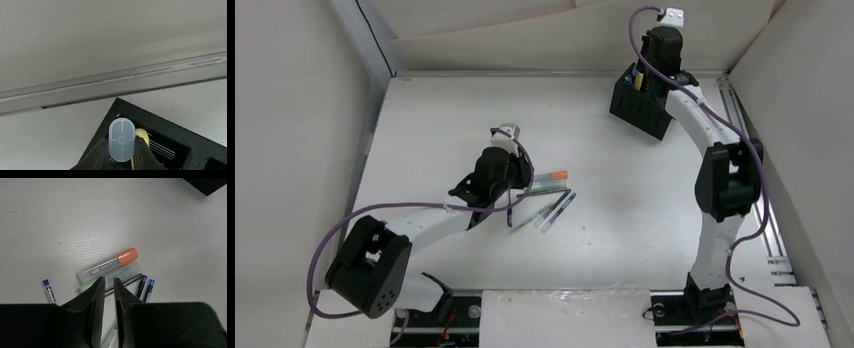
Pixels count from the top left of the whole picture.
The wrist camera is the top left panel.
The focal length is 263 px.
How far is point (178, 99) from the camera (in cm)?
39.0
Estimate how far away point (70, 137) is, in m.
0.384
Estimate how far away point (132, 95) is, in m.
0.402
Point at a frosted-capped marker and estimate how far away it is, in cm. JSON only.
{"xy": [121, 137], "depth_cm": 13.6}
